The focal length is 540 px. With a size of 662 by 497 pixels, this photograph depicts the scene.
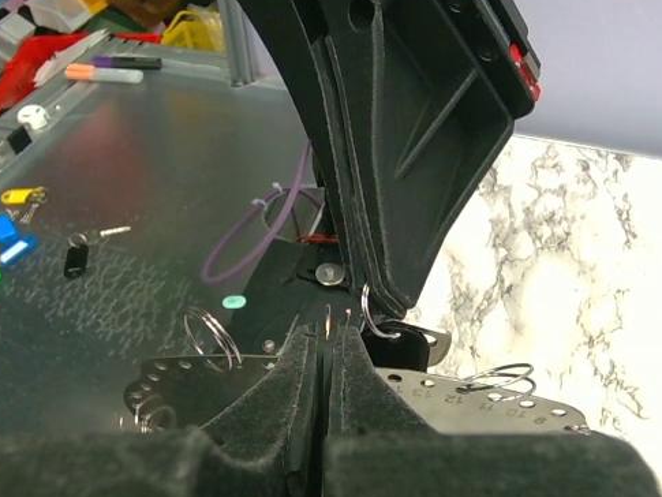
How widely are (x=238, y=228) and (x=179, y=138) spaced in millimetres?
206

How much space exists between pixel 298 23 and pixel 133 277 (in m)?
0.461

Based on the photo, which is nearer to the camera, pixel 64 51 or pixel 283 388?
pixel 283 388

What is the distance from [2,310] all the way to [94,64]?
474mm

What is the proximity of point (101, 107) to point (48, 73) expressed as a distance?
25.31 inches

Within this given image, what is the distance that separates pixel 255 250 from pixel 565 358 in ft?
1.086

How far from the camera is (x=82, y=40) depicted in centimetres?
128.6

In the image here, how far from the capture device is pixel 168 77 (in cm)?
85.6

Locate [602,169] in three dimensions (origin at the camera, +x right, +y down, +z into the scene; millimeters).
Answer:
(347, -100, 669)

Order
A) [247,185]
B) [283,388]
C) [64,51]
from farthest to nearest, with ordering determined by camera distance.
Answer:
[64,51] → [247,185] → [283,388]

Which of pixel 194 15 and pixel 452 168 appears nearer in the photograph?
pixel 452 168

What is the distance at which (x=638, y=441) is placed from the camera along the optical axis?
420 millimetres

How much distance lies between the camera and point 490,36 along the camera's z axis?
6.49 inches

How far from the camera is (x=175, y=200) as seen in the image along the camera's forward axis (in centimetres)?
65.0

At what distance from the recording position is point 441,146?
0.170 meters

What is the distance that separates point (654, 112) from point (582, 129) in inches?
3.60

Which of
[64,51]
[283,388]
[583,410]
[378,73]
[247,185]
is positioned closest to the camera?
[283,388]

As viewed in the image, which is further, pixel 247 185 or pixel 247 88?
pixel 247 88

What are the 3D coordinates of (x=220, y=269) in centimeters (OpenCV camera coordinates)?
(-11.5, 2.3, 56.8)

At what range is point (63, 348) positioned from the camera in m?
0.505

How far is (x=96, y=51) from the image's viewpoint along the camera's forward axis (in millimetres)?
908

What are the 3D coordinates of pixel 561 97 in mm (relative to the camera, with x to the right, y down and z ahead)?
(316, -207, 724)

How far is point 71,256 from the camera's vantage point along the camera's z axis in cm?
58.8
